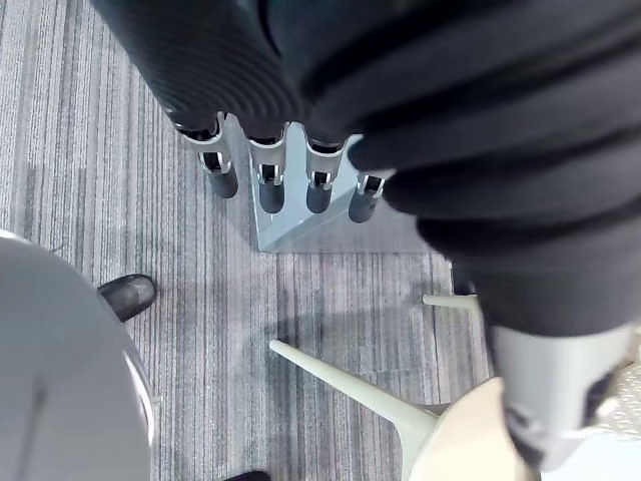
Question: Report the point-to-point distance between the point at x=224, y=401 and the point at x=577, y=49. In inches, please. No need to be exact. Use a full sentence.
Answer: The Euclidean distance from the point at x=224, y=401 to the point at x=577, y=49 measures 26 inches.

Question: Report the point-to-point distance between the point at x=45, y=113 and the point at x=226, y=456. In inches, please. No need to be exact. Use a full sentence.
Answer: The Euclidean distance from the point at x=45, y=113 to the point at x=226, y=456 measures 27 inches.

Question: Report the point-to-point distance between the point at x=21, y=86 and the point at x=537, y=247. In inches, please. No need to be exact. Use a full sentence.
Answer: The Euclidean distance from the point at x=21, y=86 to the point at x=537, y=247 measures 31 inches.

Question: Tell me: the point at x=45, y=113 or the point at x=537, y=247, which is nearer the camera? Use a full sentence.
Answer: Of the point at x=45, y=113 and the point at x=537, y=247, the one in front from the camera's view is the point at x=537, y=247.

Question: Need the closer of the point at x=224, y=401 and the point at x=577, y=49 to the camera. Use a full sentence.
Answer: Measured from the camera, the closer of the point at x=224, y=401 and the point at x=577, y=49 is the point at x=577, y=49.

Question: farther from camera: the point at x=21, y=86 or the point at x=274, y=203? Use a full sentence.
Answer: Comparing how far the point at x=21, y=86 and the point at x=274, y=203 are from the camera, the farther is the point at x=21, y=86.

